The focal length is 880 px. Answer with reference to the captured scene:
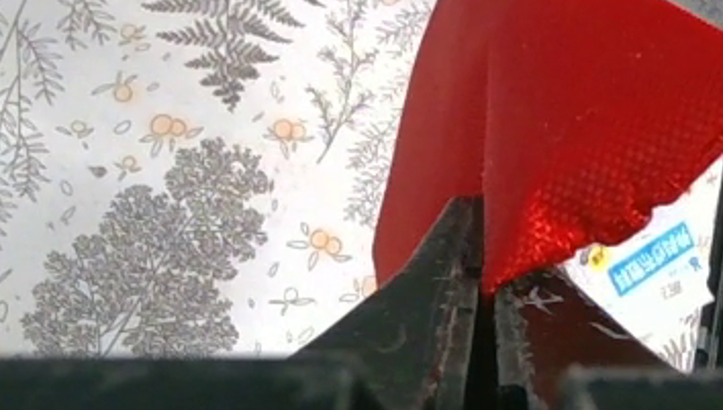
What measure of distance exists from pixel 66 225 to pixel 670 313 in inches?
12.48

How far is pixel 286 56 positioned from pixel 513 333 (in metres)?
0.406

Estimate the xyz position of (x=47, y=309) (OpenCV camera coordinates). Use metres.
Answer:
(-0.134, 0.044, 0.415)

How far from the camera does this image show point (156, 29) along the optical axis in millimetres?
463

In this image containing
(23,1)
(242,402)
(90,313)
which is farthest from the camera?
(23,1)

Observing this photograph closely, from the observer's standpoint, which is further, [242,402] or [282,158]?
[282,158]

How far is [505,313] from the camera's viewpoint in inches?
3.75

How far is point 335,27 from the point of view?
494mm

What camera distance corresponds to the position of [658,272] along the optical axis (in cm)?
48.8

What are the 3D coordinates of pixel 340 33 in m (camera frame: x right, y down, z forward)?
(-0.011, -0.096, 0.494)

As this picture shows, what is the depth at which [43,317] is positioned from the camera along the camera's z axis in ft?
1.360

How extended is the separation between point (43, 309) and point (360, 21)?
0.219 m

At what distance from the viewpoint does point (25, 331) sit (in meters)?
0.411

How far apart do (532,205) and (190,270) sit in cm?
34.4

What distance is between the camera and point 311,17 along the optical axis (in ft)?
1.611

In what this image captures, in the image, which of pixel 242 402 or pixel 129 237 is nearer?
pixel 242 402

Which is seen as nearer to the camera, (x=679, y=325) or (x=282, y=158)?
(x=282, y=158)

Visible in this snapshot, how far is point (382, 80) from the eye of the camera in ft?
1.619

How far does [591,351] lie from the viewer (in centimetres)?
8.3

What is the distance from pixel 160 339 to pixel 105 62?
13.9 cm

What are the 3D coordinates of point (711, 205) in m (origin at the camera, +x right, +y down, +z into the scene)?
(0.224, 0.001, 0.540)

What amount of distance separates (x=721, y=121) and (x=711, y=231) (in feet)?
1.534

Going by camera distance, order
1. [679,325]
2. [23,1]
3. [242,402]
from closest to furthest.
[242,402] < [23,1] < [679,325]
